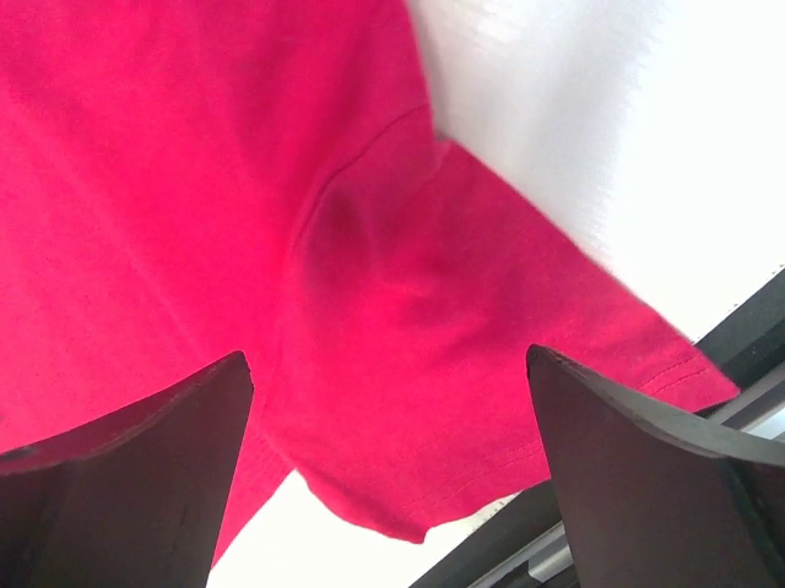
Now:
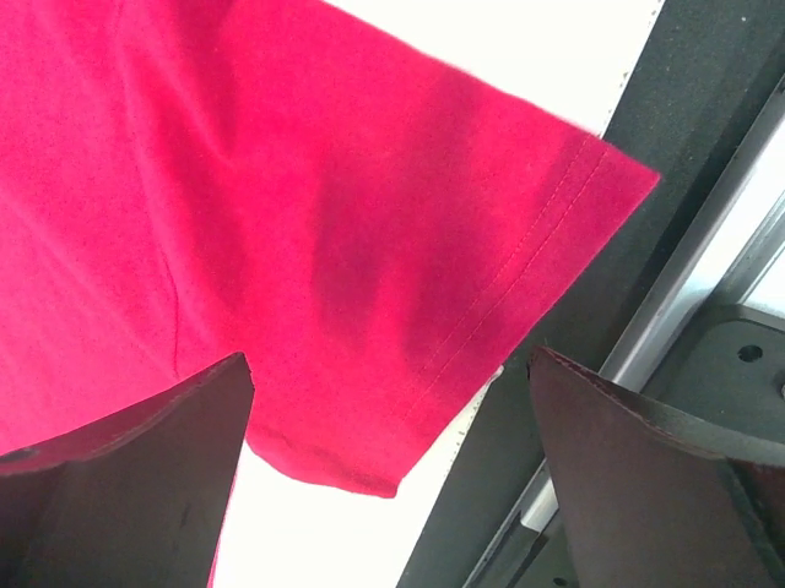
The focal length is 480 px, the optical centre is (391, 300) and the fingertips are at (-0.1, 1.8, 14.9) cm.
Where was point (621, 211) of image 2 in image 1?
[700, 402]
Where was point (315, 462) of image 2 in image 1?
[365, 509]
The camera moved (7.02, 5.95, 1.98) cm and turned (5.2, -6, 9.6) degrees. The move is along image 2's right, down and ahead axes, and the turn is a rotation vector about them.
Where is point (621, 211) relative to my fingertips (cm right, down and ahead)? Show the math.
Same point in image 1: (700, 402)
Lens distortion: small
Corrected for the turn = (700, 402) rotated by (-5.2, 6, -9.6) degrees = (802, 395)
Disparity in y = 395 - 211 = 184 px
Pixels from centre = 395 - 300 = 95 px
Depth = (focal length * move down - pixels from centre * move ahead) / disparity = (480 * 5.95 - 95 * 1.98) / 184 = (2856 - 188.1) / 184 = 2667.9 / 184 = 14.5 cm
Right of the camera = (x - centre x) * depth / focal length = (621 - 391) * 14.5 / 480 = 6.9 cm
Down from the camera = (y - centre y) * depth / focal length = (211 - 300) * 14.5 / 480 = -2.7 cm
From the fingertips = (right, down, depth) - fingertips = (6.9, -2.7, 14.5) - (-0.1, 1.8, 14.9) = (7.0, -4.5, -0.4) cm
Would closing now pinch that exact spot? no
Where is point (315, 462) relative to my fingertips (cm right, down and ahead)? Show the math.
Same point in image 1: (365, 509)
Lens distortion: small
Corrected for the turn = (365, 509) rotated by (-5.2, 6, -9.6) degrees = (456, 561)
Disparity in x = 456 - 315 = 141 px
Pixels from centre = 456 - 391 = 65 px
Depth = (focal length * move right - pixels from centre * move ahead) / disparity = (480 * 7.02 - 65 * 1.98) / 141 = (3369.6 - 128.7) / 141 = 3240.9 / 141 = 23.0 cm
Right of the camera = (x - centre x) * depth / focal length = (315 - 391) * 23.0 / 480 = -3.6 cm
Down from the camera = (y - centre y) * depth / focal length = (462 - 300) * 23.0 / 480 = 7.8 cm
From the fingertips = (right, down, depth) - fingertips = (-3.6, 7.8, 23.0) - (-0.1, 1.8, 14.9) = (-3.5, 6.0, 8.1) cm
Would closing now pinch that exact spot? no
